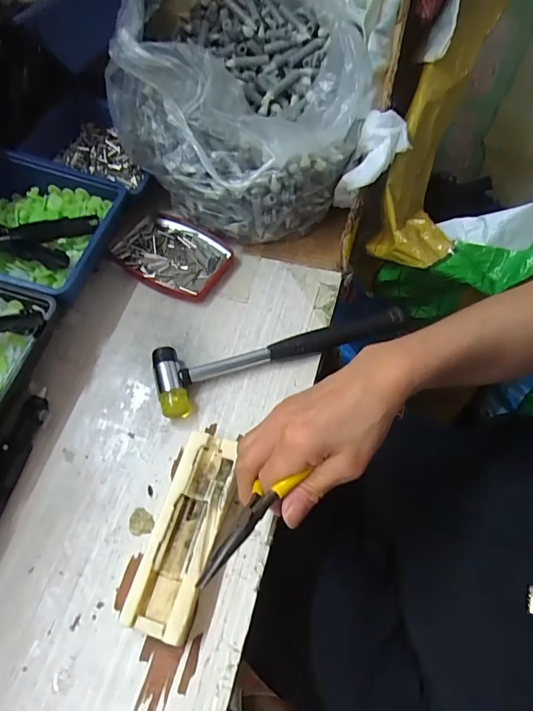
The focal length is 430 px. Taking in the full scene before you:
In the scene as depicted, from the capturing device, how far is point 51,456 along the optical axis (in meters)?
0.358

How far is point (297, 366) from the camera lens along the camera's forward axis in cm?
39.3

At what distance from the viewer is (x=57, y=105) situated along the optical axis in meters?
0.488

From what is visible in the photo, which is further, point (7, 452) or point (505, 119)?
point (505, 119)

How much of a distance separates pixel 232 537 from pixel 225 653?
0.109 metres

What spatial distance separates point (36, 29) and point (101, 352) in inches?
13.30

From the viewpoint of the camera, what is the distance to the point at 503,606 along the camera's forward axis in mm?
323

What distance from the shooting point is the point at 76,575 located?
0.317 meters

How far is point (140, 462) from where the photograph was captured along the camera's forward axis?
356 mm

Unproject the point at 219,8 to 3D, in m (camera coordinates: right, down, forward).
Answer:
(-0.053, -0.395, 0.489)

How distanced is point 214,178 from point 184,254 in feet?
0.312

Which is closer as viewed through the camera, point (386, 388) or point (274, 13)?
point (386, 388)

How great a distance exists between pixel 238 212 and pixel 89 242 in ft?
0.493

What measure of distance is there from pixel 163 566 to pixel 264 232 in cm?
31.6

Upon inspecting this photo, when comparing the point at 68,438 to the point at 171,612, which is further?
the point at 68,438

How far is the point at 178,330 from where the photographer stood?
0.416 m

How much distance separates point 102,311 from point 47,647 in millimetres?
282

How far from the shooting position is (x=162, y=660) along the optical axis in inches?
11.42

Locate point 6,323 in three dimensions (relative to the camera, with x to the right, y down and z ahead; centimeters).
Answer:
(-21.2, -2.6, 35.0)

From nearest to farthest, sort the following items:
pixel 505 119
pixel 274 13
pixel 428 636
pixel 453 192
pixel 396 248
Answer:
pixel 428 636
pixel 396 248
pixel 274 13
pixel 505 119
pixel 453 192

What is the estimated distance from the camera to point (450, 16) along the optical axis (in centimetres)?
40.5

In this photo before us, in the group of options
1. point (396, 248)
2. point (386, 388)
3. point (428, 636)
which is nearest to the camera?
point (386, 388)

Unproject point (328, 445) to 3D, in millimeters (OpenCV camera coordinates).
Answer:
(37, 53, 254)
